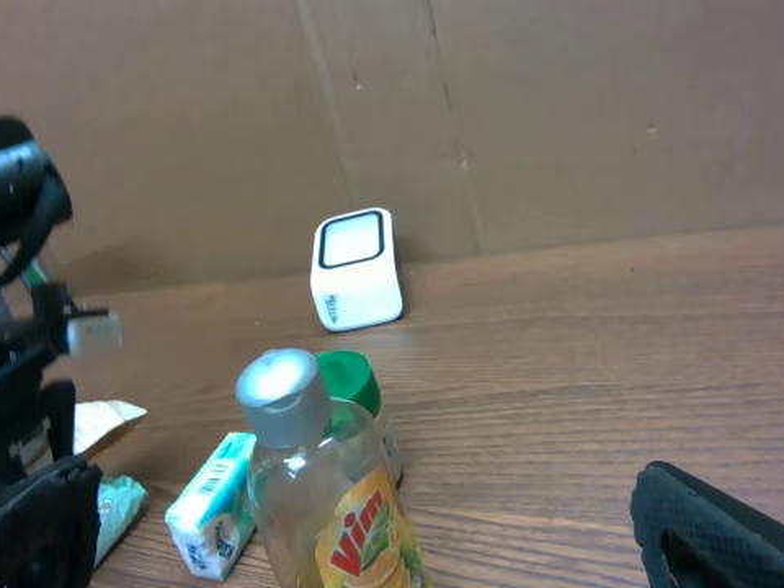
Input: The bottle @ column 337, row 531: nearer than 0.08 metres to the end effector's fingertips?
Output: Nope
